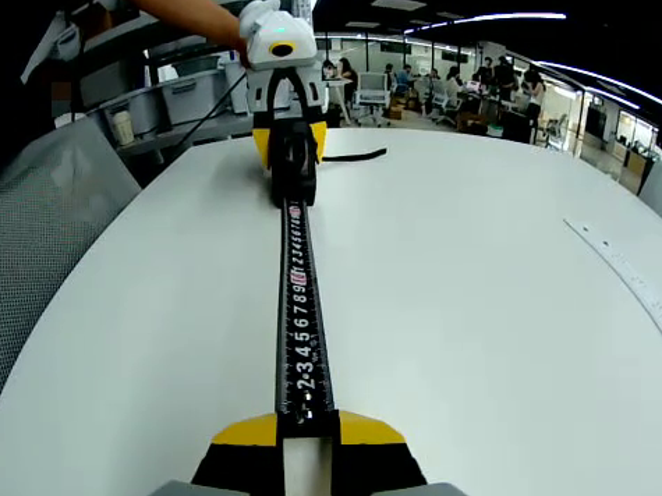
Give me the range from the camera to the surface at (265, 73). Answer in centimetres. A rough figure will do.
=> Roughly 31cm from the viewpoint.
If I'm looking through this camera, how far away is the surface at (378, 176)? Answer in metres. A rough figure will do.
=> I'd estimate 0.37m.
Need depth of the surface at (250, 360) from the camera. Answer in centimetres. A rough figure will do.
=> Roughly 15cm.
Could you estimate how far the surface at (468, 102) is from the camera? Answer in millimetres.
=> Roughly 4054mm from the viewpoint.
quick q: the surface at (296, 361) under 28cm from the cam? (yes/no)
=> Yes.
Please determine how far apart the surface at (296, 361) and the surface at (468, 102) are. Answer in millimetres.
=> Somewhere around 5178mm.
